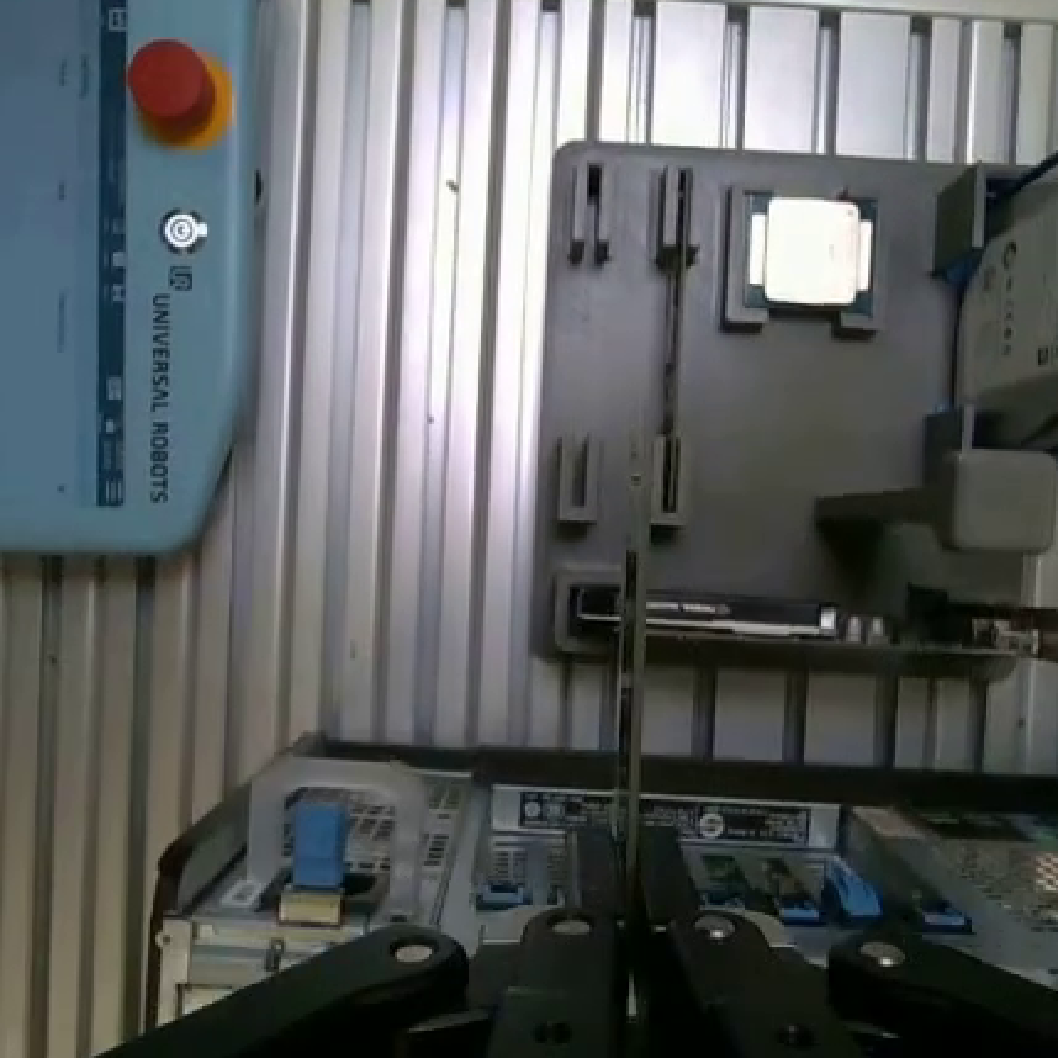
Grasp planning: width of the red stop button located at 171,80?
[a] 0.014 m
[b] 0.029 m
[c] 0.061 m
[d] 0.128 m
[b] 0.029 m

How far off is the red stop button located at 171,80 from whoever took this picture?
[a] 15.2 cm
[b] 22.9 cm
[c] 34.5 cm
[c] 34.5 cm

